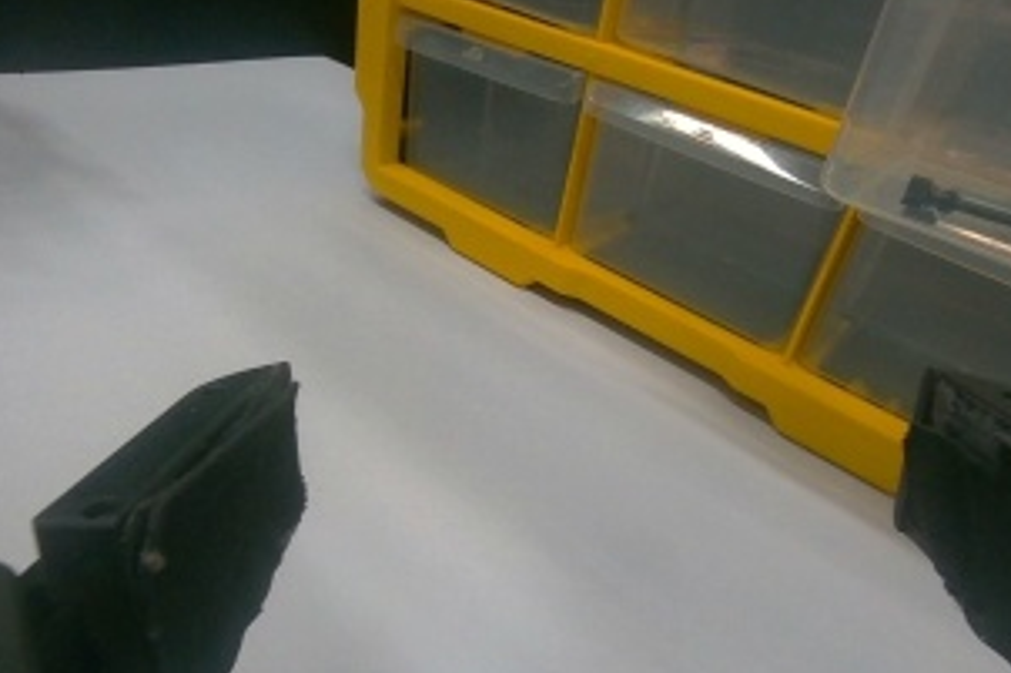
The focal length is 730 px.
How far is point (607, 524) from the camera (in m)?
0.244
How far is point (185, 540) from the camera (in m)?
0.069
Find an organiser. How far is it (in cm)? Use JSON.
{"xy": [711, 215], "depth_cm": 30.1}
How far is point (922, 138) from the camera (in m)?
0.239
